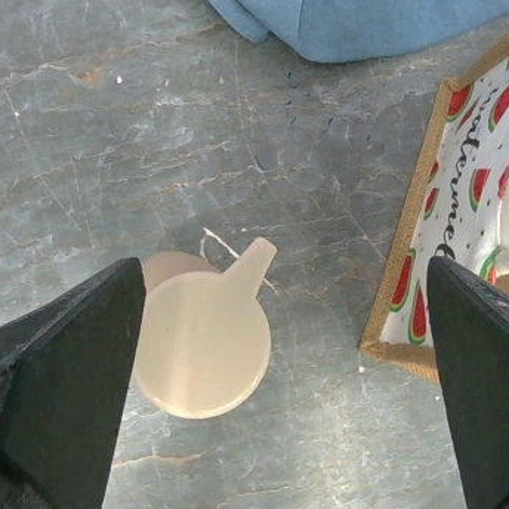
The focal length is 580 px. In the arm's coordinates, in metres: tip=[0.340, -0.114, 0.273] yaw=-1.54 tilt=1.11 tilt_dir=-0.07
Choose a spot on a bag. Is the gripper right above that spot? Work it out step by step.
Bag: at (484, 108)
Going straight down, the gripper lands at: (254, 285)
Gap right in the image ≈ 0.162 m
Gap up in the image ≈ 0.120 m
Image right, in the arm's axes = (cos(yaw), sin(yaw)) = (cos(-1.54), sin(-1.54)) = (0.031, -1.000)
Image up, in the arm's axes = (-sin(yaw), cos(yaw)) = (1.000, 0.031)
Move = gap right · image right + gap up · image up = 0.162 · (0.031, -1.000) + 0.120 · (1.000, 0.031) = (0.125, -0.158) m
Goal = tip + move = (0.340, -0.114) + (0.125, -0.158) = (0.465, -0.272) m
Distance to move = √(0.125² + (-0.158)²) = 0.201 m
Lined up (within 0.02 m)? 0.201 ≥ 0.02, so no
